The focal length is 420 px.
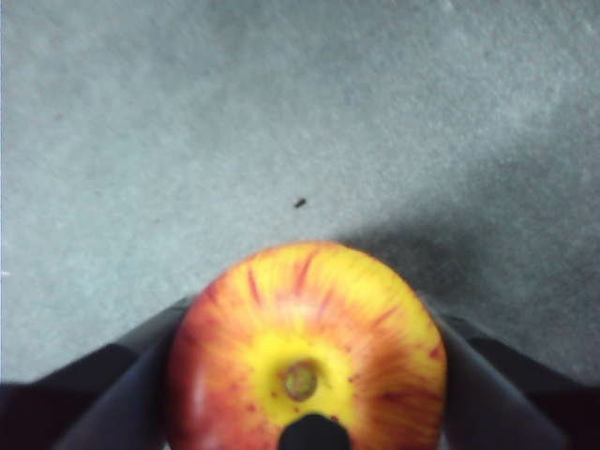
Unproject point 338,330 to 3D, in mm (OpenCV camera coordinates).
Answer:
(6, 21, 84)

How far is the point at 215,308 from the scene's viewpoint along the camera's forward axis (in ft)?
0.295

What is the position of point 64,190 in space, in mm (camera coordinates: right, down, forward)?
(-94, -13, 164)

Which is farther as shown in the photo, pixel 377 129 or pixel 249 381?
pixel 377 129

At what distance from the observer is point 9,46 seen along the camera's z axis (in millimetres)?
175

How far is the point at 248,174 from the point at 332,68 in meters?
0.053

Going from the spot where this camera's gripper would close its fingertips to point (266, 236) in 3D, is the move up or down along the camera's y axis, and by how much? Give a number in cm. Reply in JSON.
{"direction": "up", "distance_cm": 2.1}

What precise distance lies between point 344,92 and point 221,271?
83 mm

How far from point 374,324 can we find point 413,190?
0.272ft

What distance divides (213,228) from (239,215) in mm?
11

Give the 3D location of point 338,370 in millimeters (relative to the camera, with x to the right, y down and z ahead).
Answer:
(6, 29, 83)

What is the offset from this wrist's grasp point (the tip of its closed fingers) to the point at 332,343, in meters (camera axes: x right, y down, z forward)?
(0.005, -0.002, -0.050)

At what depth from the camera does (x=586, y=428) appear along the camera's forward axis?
2.52 inches

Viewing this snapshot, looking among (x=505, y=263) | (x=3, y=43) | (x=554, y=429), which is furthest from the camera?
(x=3, y=43)

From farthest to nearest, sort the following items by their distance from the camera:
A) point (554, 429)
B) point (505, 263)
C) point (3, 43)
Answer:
point (3, 43) > point (505, 263) > point (554, 429)

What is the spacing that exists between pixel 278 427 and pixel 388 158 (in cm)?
10.7

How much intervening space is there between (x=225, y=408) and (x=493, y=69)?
150 millimetres

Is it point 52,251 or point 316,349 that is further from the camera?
point 52,251

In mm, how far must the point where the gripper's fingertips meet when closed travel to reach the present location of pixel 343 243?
32

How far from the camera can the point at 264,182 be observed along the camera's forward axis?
0.525ft

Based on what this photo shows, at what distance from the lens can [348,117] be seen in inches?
6.36

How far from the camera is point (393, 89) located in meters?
0.162

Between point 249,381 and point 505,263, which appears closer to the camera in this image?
point 249,381

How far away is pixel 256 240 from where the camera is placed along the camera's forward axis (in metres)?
0.157

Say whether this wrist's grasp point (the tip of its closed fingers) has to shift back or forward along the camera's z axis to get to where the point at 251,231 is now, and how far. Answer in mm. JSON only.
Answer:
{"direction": "forward", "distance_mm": 24}

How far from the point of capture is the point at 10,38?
175 mm

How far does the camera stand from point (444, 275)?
0.152m
